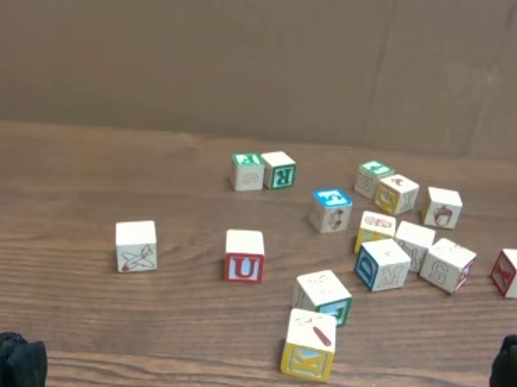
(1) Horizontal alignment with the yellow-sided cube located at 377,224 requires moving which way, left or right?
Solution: Right.
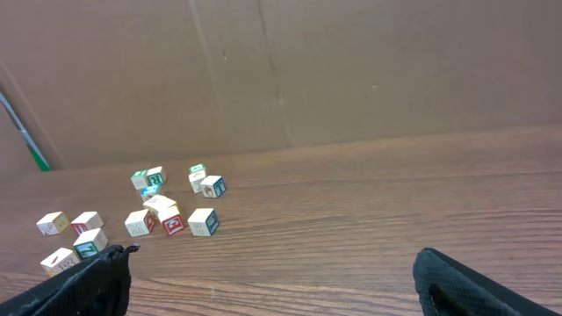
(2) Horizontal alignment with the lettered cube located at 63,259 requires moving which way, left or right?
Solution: Left.
